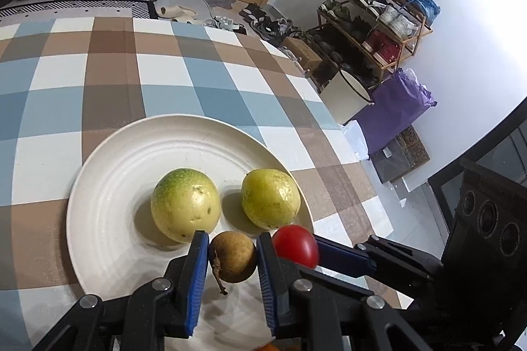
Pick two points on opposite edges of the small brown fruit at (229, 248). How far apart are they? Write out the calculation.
Actual span ≈ 2.7 cm
Edge pixels: (223, 231), (242, 281)
Apparent span = √((242 − 223)² + (281 − 231)²) = 53 px
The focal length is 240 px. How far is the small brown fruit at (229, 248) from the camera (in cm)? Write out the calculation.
Distance = focal length × actual span / apparent span = 240 × 2.7 / 53 = 12.2 cm
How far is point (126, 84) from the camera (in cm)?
23.7
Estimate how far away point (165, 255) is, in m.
0.166
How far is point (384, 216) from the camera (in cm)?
32.8
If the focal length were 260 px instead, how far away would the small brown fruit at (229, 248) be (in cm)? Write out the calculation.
Distance = focal length × actual span / apparent span = 260 × 2.7 / 53 = 13.2 cm
